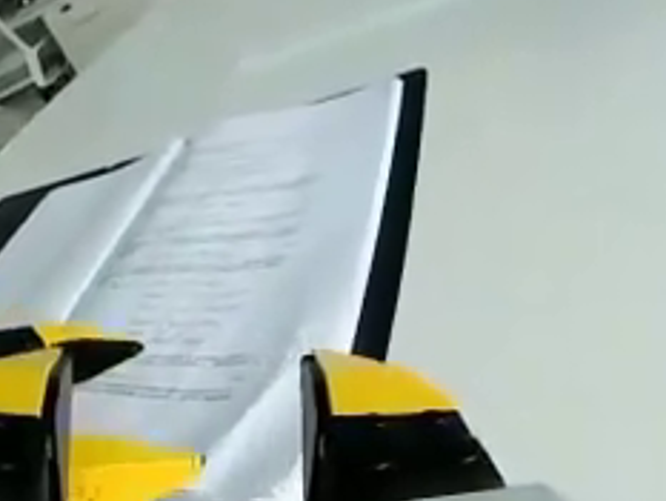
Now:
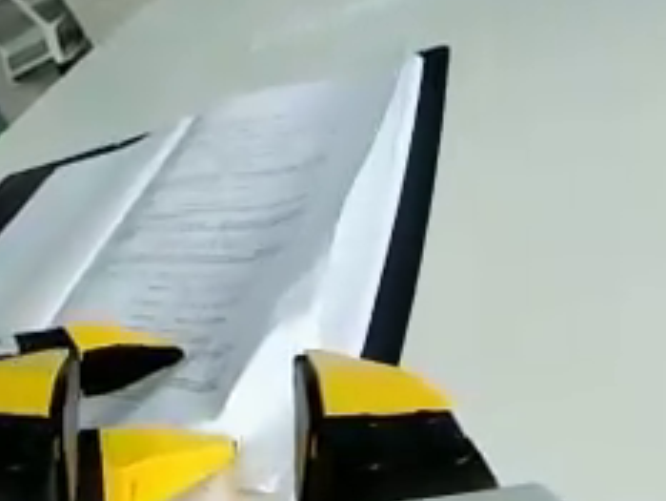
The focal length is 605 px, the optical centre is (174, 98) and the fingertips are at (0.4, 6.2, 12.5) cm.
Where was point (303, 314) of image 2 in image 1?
[297, 322]
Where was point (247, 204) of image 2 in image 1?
[238, 218]
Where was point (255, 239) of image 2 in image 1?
[247, 250]
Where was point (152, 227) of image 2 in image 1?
[149, 242]
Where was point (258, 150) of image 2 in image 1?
[248, 169]
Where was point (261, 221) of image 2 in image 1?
[253, 234]
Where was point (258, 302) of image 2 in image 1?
[252, 309]
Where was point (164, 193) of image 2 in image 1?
[159, 210]
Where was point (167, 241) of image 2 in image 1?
[163, 254]
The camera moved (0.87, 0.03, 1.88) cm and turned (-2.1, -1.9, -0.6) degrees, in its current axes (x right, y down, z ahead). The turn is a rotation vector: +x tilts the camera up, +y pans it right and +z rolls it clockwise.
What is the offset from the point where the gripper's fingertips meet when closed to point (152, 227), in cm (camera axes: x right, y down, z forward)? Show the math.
Match in image 1: (149, 242)
Lens distortion: too large to triangulate
Depth by eye ~ 34.5 cm
Right of the camera ~ -1.3 cm
Down from the camera ~ 7.5 cm
From the fingertips = (right, down, depth) - fingertips = (-1.3, 7.5, 34.5) - (0.4, 6.2, 12.5) = (-1.7, 1.3, 22.0) cm
Between the fingers? no
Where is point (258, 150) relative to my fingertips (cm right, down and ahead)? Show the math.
Match in image 1: (248, 169)
Lens distortion: too large to triangulate
Depth by eye ~ 36.3 cm
Right of the camera = (x - centre x) * depth / focal length = (258 - 174) * 36.3 / 605 = 5.0 cm
Down from the camera = (y - centre y) * depth / focal length = (150 - 98) * 36.3 / 605 = 3.1 cm
From the fingertips = (right, down, depth) - fingertips = (5.0, 3.1, 36.3) - (0.4, 6.2, 12.5) = (4.6, -3.1, 23.8) cm
Between the fingers? no
